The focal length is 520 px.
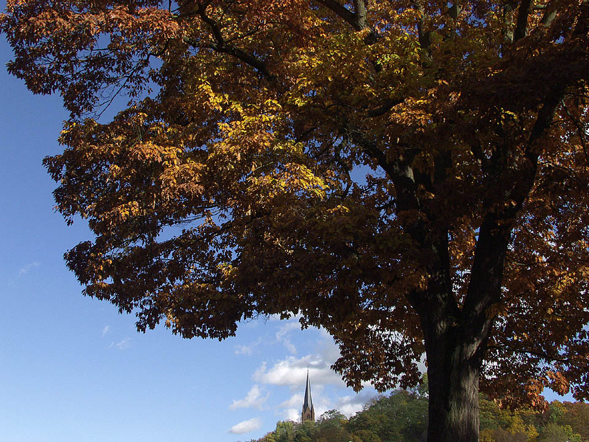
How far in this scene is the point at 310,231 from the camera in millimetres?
9500

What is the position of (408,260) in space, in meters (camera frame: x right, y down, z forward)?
(2.02, 0.70, 9.26)

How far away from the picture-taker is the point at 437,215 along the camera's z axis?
9.42m

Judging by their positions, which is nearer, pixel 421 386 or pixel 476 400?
pixel 476 400

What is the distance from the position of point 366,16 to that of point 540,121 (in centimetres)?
533

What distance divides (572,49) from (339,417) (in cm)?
7234

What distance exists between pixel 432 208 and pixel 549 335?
5.56m

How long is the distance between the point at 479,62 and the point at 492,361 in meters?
7.87

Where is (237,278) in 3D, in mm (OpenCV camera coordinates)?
(-1087, 1086, 9955)

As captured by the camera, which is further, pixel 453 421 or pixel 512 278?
pixel 512 278

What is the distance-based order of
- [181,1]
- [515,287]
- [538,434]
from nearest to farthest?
1. [515,287]
2. [181,1]
3. [538,434]

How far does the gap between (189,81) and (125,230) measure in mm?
3469

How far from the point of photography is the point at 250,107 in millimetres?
10861

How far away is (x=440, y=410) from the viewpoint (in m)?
8.82

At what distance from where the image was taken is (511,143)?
9150 millimetres

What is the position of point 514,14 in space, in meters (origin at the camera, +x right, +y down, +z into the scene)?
(5.60, -5.26, 13.32)

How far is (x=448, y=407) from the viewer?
8.73 metres

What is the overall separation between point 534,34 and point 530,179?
2.38 metres

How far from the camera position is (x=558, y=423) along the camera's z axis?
184 ft

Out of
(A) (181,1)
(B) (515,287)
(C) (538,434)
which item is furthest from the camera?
(C) (538,434)

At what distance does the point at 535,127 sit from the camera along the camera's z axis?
8.81m

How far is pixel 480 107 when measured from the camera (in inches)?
308

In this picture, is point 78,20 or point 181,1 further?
point 181,1
